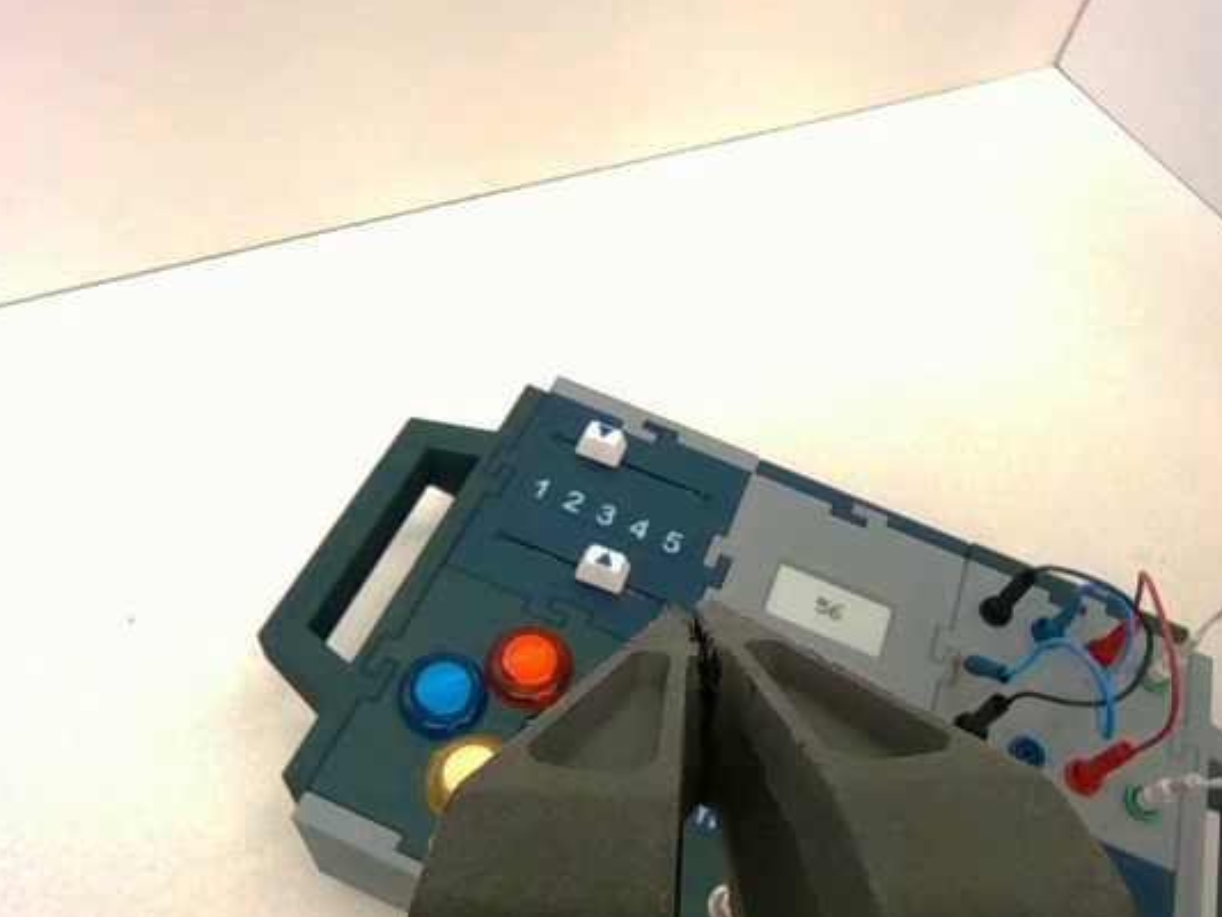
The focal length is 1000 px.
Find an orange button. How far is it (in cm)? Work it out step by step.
Location: (526, 665)
Opposite edges: (500, 696), (558, 638)
Size in pixels = √((558 − 500)² + (696 − 638)²) = 82 px
Real size ≈ 3.0 cm
Depth = focal length × real size ÷ size in pixels = 1000 × 3.0 ÷ 82 = 36.6 cm
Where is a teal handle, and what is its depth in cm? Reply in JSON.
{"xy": [349, 576], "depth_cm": 38.9}
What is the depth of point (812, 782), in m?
0.086
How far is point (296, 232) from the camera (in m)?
0.602
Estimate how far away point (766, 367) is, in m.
0.594
